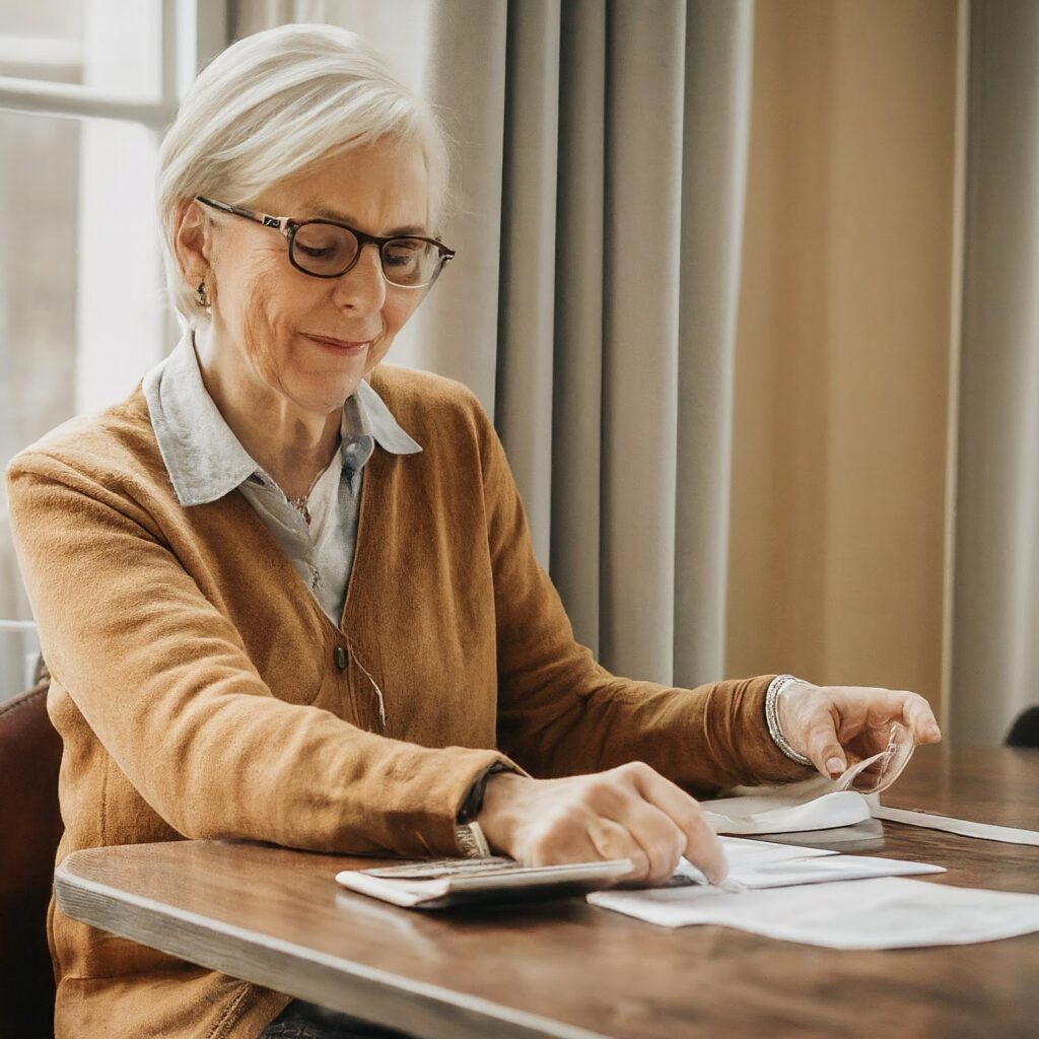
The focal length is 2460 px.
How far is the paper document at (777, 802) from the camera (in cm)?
163.4
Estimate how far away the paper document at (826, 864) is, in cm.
148.9
